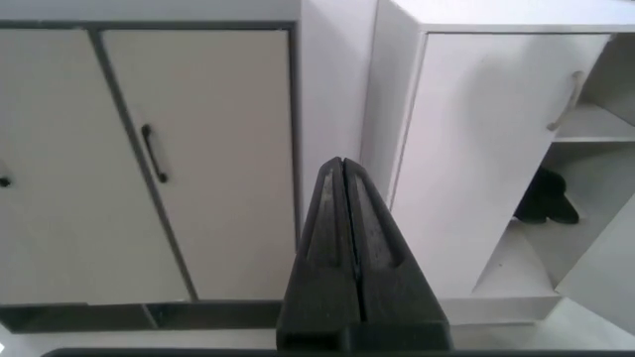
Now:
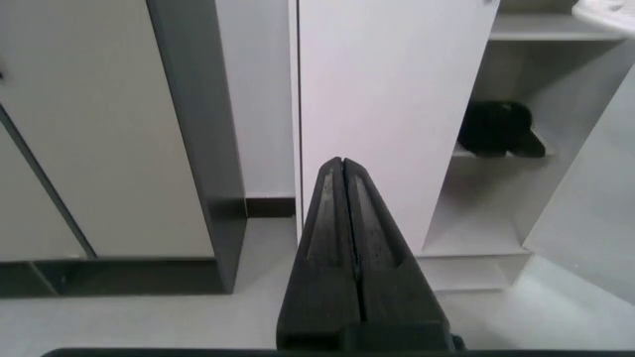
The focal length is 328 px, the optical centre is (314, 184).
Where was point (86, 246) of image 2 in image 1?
[191, 292]
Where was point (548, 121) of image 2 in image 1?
[580, 189]
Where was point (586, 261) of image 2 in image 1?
[613, 308]
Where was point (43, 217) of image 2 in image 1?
[163, 272]
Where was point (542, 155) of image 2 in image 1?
[576, 220]
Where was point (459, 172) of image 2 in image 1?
hidden
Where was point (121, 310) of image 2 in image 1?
[211, 341]
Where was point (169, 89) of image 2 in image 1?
[295, 188]
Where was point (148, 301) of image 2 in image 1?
[232, 333]
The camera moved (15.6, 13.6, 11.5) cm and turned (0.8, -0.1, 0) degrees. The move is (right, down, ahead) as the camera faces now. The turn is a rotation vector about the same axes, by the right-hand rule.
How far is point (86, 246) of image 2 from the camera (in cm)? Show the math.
Same point in image 1: (191, 292)
Lens distortion: small
With the camera's turn undone = (191, 292) rotated by (-0.8, 0.1, 0) degrees = (191, 297)
Disparity in x = 191 - 86 = 105 px
Pixels from centre = 191 - 314 = -123 px
Depth = (focal length * move right - pixels from centre * move ahead) / disparity = (328 * 15.6 - (-123) * 11.5) / 105 = (5116.8 - (-1414.5)) / 105 = 6531.3 / 105 = 62.2 cm
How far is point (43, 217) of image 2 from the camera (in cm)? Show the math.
Same point in image 1: (163, 272)
Lens distortion: small
With the camera's turn undone = (163, 272) rotated by (-0.8, 0.1, 0) degrees = (163, 277)
Disparity in x = 163 - 43 = 120 px
Pixels from centre = 163 - 314 = -151 px
Depth = (focal length * move right - pixels from centre * move ahead) / disparity = (328 * 15.6 - (-151) * 11.5) / 120 = (5116.8 - (-1736.5)) / 120 = 6853.3 / 120 = 57.1 cm
